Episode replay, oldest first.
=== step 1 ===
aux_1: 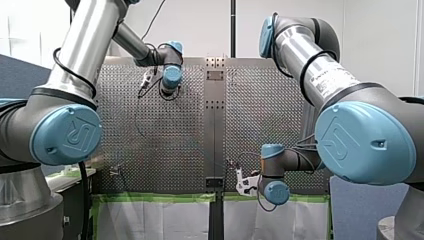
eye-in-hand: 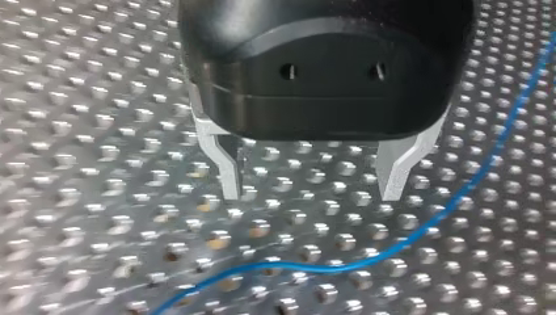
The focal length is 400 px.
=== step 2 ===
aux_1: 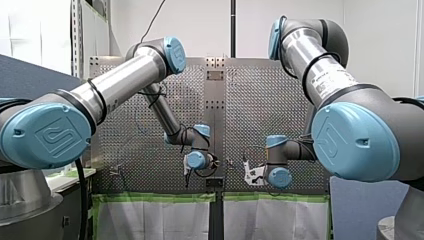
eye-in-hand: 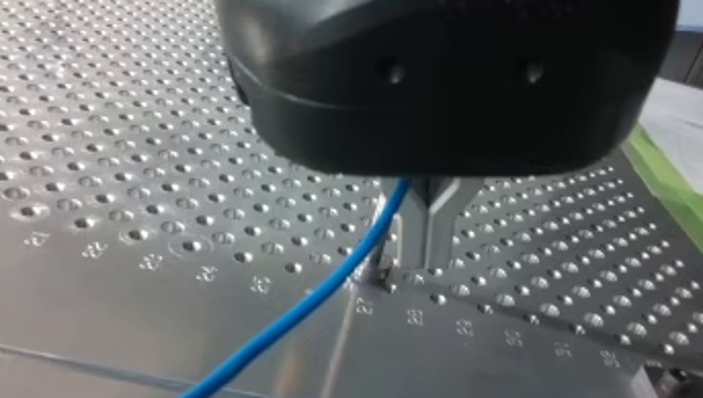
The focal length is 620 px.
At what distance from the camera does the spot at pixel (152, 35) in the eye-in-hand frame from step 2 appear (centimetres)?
45.3 centimetres
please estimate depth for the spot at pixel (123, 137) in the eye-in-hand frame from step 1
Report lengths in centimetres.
20.5 centimetres
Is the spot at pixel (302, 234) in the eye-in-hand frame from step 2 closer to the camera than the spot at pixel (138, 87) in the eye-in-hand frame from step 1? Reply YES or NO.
NO
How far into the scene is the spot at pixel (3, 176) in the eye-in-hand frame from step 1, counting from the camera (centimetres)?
18.1 centimetres
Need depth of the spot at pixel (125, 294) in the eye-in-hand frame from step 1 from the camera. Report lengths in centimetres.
16.6 centimetres
